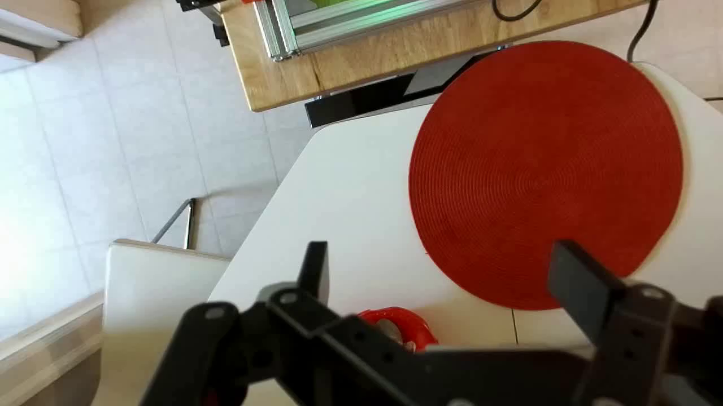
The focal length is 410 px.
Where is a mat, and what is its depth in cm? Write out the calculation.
Position in the image: (543, 175)
Opposite edges: (418, 231), (670, 113)
Apparent size = sqrt((670 - 418)^2 + (231 - 113)^2) = 278 px
True size ≈ 36.7 cm
Distance = focal length * true size / apparent size = 410 * 36.7 / 278 = 54.1 cm
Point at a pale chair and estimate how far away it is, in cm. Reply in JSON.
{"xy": [163, 277], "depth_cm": 82.4}
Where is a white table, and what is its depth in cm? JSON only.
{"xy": [366, 181], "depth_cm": 58.0}
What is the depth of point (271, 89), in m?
0.56
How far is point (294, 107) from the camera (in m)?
1.34
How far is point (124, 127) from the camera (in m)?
1.37
